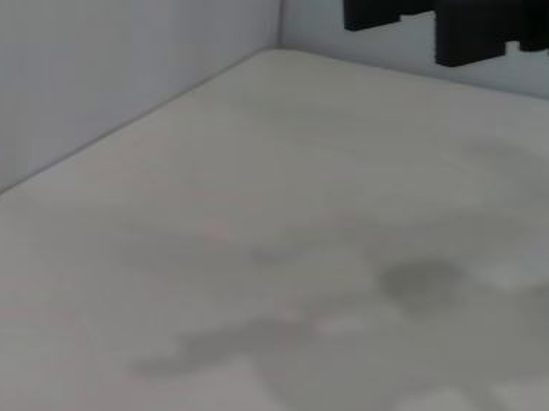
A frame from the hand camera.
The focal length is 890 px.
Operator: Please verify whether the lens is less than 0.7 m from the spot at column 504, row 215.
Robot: yes
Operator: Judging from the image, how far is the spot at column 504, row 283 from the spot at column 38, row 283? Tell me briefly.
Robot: It comes to 0.227 m.
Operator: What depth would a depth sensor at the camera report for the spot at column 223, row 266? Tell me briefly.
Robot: Roughly 0.435 m from the viewpoint.
